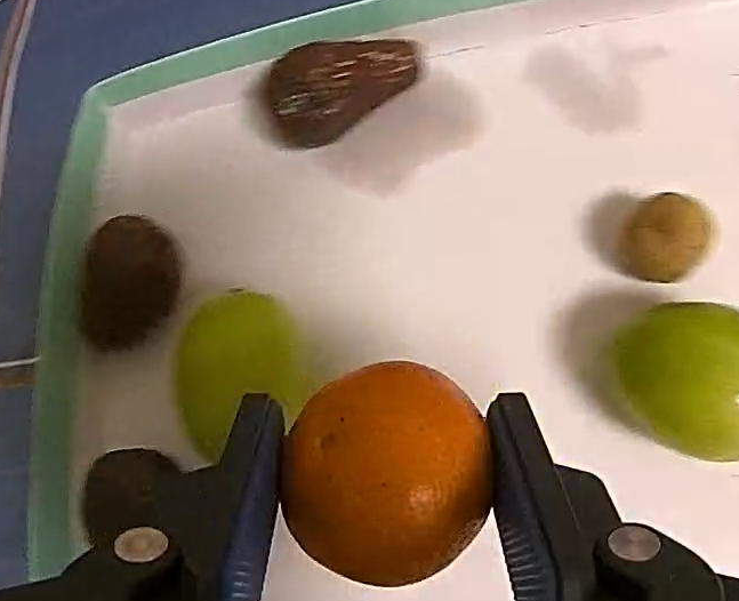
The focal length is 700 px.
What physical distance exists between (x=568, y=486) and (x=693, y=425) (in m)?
0.078

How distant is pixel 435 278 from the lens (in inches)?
8.46

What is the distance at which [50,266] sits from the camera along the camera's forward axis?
225mm

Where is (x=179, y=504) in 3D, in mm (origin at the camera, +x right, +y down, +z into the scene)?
(-25, 28, 89)

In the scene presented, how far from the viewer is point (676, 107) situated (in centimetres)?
21.0

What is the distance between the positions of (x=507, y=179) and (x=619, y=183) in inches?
1.42

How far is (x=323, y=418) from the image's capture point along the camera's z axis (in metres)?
0.108

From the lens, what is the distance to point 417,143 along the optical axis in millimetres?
233

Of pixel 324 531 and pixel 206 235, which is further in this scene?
pixel 206 235

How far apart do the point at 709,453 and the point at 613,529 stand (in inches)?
3.47

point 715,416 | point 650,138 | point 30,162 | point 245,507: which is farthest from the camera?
point 30,162

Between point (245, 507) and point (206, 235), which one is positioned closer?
point (245, 507)

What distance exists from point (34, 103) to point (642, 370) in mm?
287

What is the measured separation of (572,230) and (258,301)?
0.096m

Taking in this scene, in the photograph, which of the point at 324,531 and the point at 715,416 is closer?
the point at 324,531

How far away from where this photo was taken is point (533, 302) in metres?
0.204

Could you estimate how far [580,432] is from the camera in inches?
7.38

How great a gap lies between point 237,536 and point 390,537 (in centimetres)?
2.6

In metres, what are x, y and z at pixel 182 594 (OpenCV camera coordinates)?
(-0.022, 0.035, 0.076)

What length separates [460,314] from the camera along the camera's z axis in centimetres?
20.9

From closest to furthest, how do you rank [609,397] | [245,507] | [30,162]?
[245,507], [609,397], [30,162]

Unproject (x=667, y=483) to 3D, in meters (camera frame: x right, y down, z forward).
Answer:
(0.081, 0.052, 0.175)

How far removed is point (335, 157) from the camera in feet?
0.788
